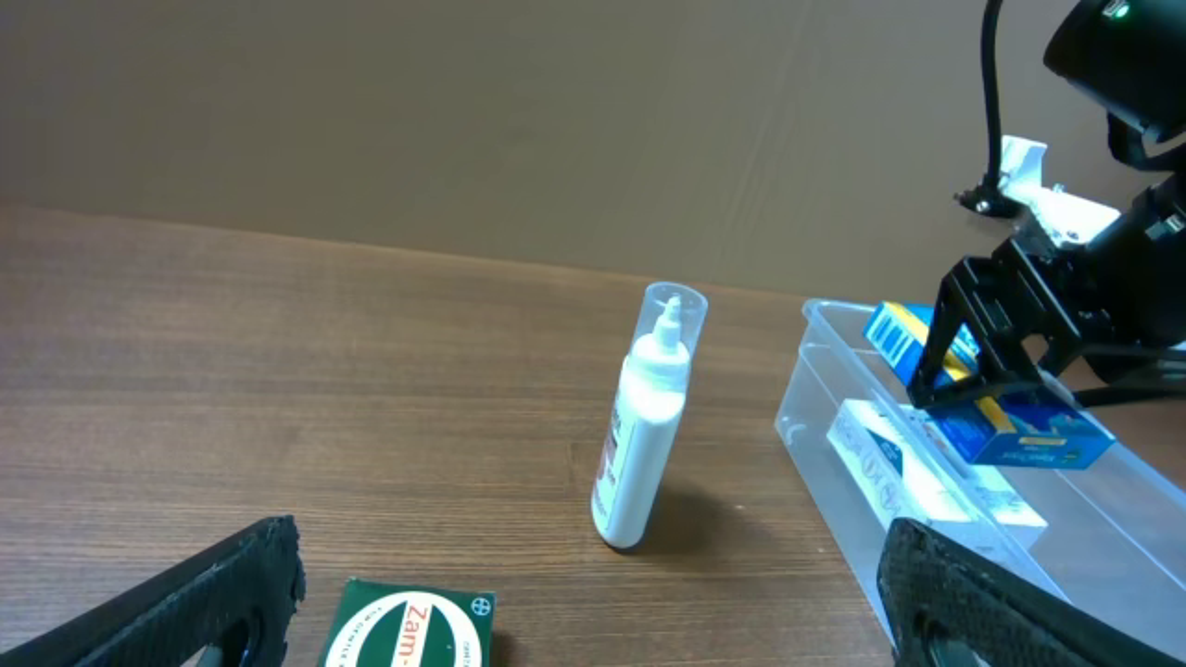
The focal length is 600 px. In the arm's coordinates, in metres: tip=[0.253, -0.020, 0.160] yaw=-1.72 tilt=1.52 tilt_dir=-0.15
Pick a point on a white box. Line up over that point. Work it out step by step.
White box: pixel (908, 469)
Going straight down, the gripper lands: below the image
Gap right in the image ≈ 0.171 m
Gap up in the image ≈ 0.161 m
Image right, in the arm's axes = (cos(yaw), sin(yaw)) = (cos(-1.72), sin(-1.72)) = (-0.149, -0.989)
Image up, in the arm's axes = (-sin(yaw), cos(yaw)) = (0.989, -0.149)
Move = gap right · image right + gap up · image up = 0.171 · (-0.149, -0.989) + 0.161 · (0.989, -0.149) = (0.134, -0.193) m
Target = tip + move = (0.253, -0.020) + (0.134, -0.193) = (0.387, -0.213) m
Distance to move = √(0.134² + (-0.193)²) = 0.235 m
Already lined up (within 0.02 m)? 0.235 ≥ 0.02, so no
